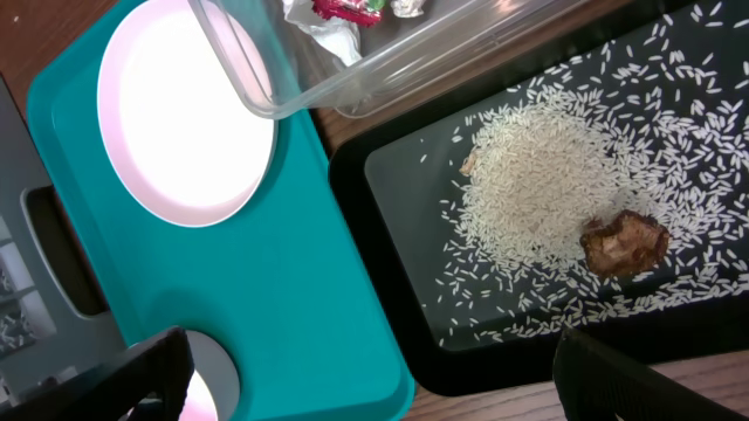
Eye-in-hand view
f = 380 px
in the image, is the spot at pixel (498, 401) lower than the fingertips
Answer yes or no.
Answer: Yes.
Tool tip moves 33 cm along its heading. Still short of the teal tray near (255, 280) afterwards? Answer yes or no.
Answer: no
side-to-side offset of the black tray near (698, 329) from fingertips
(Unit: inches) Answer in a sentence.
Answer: The lateral move that lines the hand up with the black tray near (698, 329) is 8 in to the right.
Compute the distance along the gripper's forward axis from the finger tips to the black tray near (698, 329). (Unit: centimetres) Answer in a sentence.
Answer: Looking down the gripper's axis, the fingertips are behind the black tray near (698, 329) by 11 cm.
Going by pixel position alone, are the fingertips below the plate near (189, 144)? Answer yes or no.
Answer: Yes.
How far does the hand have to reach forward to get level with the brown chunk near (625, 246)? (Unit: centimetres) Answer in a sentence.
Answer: Looking down the gripper's axis, the fingertips are behind the brown chunk near (625, 246) by 12 cm.
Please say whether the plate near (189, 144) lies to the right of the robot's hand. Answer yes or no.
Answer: no
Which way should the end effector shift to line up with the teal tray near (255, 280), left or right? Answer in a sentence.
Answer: To reach the teal tray near (255, 280), the hand has to go left.
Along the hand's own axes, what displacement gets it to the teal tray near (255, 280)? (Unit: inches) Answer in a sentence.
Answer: It's 4 in to the left, 5 in down and 8 in forward in the gripper's frame.
